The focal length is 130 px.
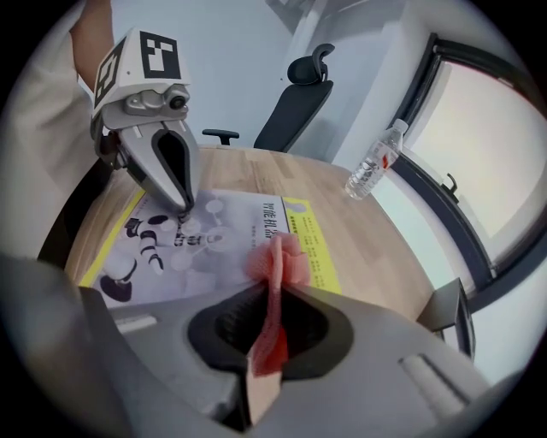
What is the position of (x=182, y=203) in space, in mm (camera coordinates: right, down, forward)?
(-96, -15, 118)

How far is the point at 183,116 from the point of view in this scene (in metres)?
0.116

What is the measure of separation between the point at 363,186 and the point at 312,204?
0.550 feet

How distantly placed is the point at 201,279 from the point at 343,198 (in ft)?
1.059

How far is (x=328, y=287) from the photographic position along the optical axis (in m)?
0.119

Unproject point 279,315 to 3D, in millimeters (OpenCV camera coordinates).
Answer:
(4, 78, 90)

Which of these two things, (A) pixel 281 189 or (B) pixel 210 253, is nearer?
(B) pixel 210 253

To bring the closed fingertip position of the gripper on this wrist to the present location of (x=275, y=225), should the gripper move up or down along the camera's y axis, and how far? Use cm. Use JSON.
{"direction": "up", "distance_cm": 4.4}

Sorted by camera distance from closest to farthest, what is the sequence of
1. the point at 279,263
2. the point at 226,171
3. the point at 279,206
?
the point at 279,263, the point at 279,206, the point at 226,171

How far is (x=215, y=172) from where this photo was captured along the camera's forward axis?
23.0 cm

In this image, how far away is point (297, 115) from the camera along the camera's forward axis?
38.7cm

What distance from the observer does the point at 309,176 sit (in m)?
0.322

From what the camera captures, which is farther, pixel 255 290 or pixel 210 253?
pixel 210 253

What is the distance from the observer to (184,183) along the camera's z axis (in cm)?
12.4

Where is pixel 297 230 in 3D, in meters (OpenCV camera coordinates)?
(0.029, 0.016, 0.163)

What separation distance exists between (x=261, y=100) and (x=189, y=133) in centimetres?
121.2

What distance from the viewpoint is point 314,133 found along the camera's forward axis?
78.0 cm

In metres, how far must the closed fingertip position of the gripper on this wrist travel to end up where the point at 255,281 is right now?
0.011

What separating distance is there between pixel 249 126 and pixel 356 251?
52.06 inches

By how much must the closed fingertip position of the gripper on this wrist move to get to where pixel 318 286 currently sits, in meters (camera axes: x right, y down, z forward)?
(0.052, 0.016, 0.012)

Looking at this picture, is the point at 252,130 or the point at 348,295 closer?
the point at 348,295

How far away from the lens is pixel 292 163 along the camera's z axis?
35.0 centimetres

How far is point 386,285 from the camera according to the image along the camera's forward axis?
157mm

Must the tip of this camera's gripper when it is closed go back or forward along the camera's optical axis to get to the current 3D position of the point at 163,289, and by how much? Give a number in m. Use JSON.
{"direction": "back", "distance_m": 0.027}

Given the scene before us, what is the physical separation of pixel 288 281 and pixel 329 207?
0.192 meters

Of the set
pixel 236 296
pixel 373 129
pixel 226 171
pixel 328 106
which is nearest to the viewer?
pixel 236 296

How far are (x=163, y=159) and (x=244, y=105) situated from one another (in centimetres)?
125.0
